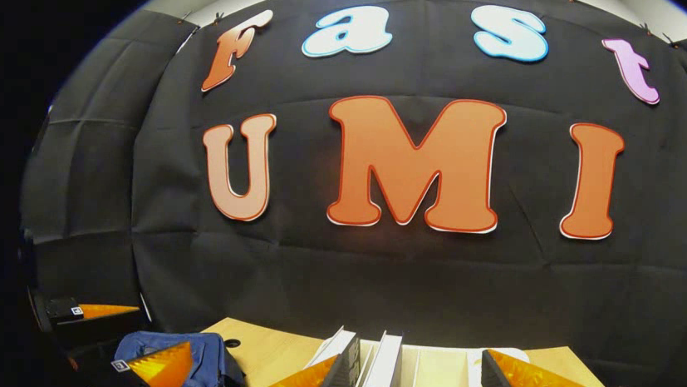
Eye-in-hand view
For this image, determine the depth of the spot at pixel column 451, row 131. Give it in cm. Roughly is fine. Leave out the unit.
47
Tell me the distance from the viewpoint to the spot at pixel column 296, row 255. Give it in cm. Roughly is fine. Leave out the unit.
63
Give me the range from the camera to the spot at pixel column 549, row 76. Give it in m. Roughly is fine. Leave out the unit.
0.40
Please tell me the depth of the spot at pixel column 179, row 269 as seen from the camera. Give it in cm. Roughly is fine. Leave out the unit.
72
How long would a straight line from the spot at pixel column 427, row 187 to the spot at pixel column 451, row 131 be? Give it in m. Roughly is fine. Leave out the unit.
0.13
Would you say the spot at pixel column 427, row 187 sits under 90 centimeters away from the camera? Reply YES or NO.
YES
